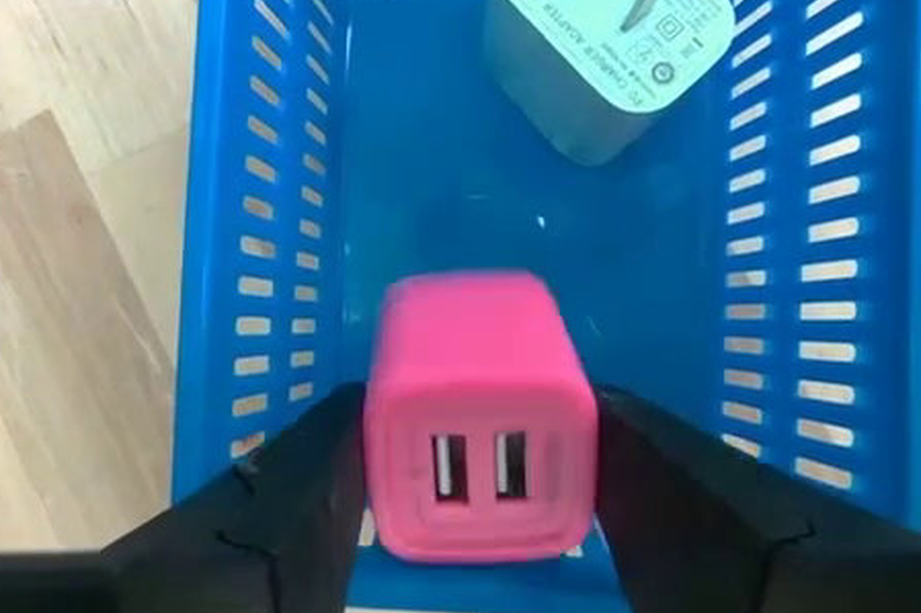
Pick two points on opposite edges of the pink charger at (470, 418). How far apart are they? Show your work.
Real size ~ 3.1 cm
Opposite edges: (364, 418), (595, 418)
Apparent size = 595 - 364 = 231 px
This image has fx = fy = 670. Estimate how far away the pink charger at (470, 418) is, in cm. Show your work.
Depth = focal length * real size / apparent size = 670 * 3.1 / 231 = 9.0 cm
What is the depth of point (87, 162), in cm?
16.8
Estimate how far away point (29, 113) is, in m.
0.169
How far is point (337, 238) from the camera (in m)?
0.160
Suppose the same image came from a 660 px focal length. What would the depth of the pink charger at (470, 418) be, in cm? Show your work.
Depth = focal length * real size / apparent size = 660 * 3.1 / 231 = 8.9 cm
